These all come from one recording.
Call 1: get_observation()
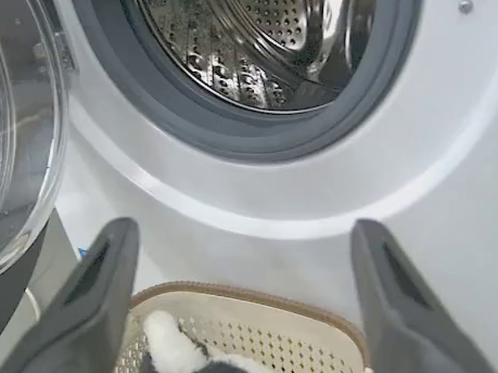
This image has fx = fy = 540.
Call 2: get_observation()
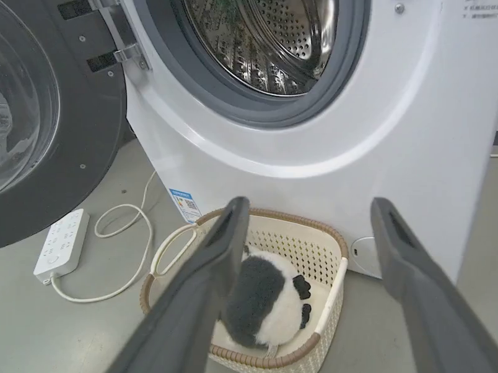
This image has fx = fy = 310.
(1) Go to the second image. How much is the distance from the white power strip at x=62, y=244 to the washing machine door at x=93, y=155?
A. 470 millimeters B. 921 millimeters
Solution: A. 470 millimeters
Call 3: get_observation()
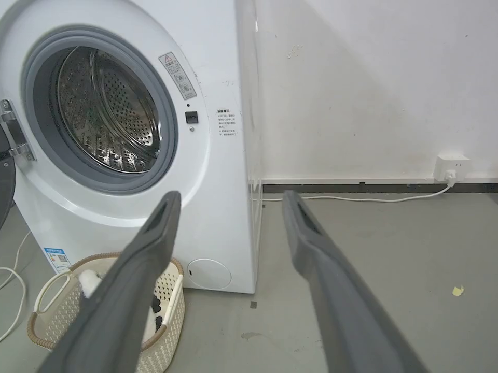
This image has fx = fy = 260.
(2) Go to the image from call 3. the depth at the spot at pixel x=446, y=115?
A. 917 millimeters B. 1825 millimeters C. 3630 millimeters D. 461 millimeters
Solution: A. 917 millimeters
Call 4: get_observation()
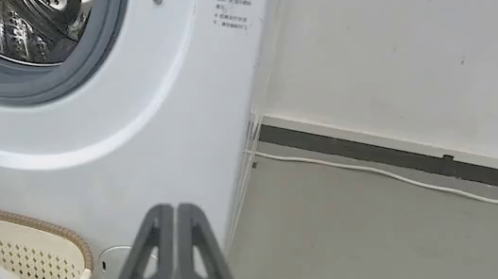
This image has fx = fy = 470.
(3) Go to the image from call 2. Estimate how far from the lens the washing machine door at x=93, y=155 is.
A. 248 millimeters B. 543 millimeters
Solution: B. 543 millimeters
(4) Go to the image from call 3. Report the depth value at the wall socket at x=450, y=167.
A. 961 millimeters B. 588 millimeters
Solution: A. 961 millimeters
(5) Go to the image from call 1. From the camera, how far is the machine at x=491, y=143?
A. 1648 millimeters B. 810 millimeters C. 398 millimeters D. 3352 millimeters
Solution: C. 398 millimeters
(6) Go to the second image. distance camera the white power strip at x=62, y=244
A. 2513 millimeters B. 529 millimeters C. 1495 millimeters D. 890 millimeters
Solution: D. 890 millimeters
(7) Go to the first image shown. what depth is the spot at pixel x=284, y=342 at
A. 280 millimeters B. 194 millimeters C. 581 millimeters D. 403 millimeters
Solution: C. 581 millimeters
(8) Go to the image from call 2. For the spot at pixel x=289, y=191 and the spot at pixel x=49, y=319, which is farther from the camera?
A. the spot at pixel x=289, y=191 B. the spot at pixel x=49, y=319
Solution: B. the spot at pixel x=49, y=319
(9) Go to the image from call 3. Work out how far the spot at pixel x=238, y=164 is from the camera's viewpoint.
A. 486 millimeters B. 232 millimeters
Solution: A. 486 millimeters
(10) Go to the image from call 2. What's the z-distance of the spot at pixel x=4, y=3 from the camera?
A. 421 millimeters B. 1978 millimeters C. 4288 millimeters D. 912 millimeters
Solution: A. 421 millimeters
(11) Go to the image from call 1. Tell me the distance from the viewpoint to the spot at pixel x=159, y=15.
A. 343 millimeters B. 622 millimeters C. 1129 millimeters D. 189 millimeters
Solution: B. 622 millimeters
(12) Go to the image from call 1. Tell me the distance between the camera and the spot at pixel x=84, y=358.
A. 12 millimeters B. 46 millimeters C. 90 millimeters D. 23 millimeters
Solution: C. 90 millimeters
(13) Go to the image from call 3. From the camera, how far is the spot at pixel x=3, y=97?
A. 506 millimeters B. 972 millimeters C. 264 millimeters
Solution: A. 506 millimeters
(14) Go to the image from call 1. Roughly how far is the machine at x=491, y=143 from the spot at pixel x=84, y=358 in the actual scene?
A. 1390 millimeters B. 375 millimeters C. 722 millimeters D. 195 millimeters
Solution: B. 375 millimeters
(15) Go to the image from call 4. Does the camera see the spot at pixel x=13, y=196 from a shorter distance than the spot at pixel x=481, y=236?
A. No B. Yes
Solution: B. Yes
